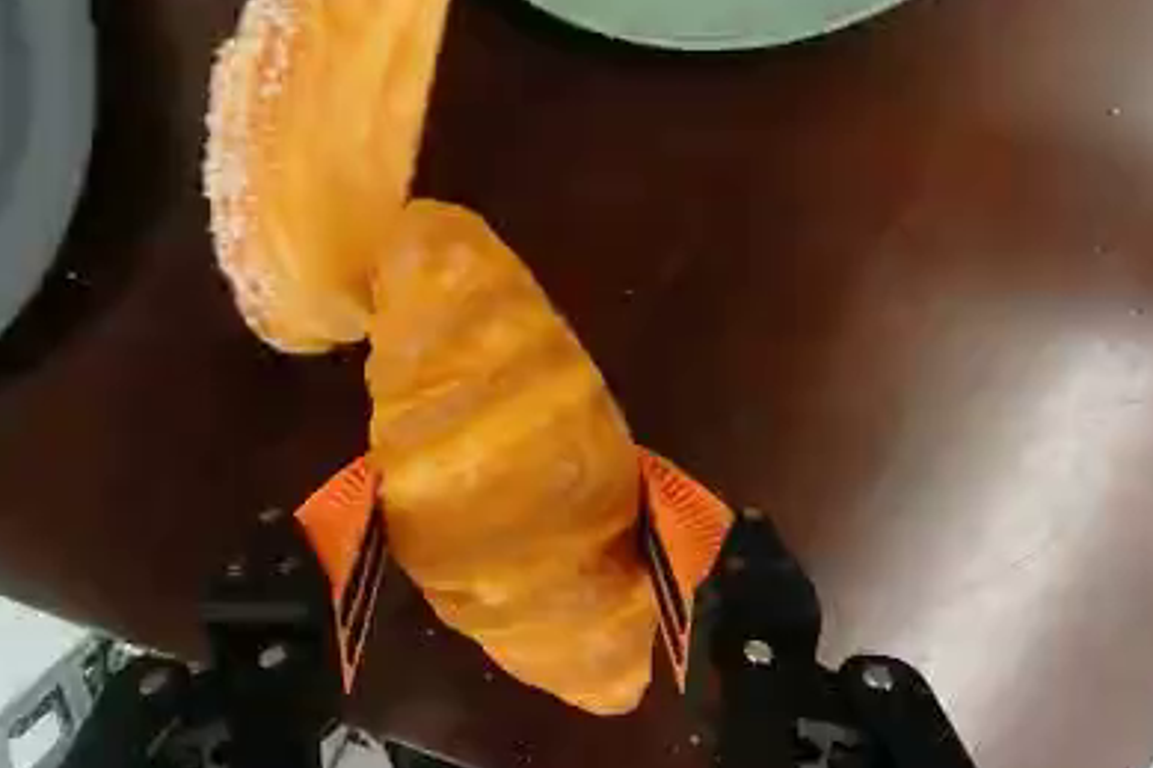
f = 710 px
How long is the croissant located at (505, 464) in reality? -> Roughly 11.5 cm.
how wide would u say the croissant located at (505, 464) is -> Probably around 6.0 cm.
